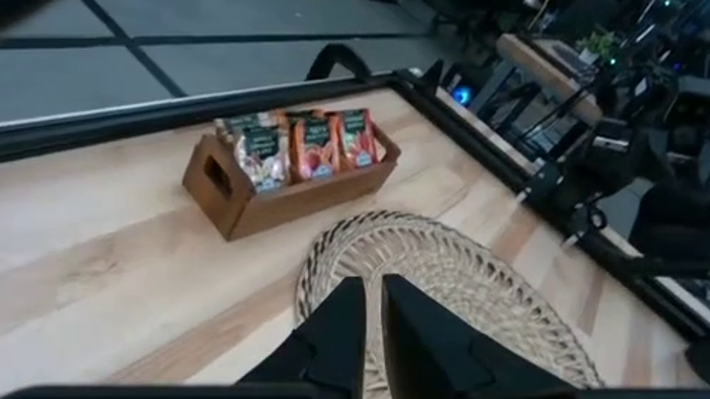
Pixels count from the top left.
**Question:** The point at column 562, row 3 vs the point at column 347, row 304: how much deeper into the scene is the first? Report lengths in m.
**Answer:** about 3.5 m

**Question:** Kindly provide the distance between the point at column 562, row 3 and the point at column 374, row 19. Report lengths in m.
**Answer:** about 1.5 m

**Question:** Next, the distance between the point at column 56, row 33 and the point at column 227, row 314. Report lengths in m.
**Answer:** about 2.0 m

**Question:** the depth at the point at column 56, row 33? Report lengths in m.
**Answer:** about 1.8 m

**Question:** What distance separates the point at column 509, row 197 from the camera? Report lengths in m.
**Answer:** about 0.8 m

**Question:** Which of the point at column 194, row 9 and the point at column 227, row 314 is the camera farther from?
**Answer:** the point at column 194, row 9

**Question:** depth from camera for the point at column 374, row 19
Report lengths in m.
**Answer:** about 4.1 m

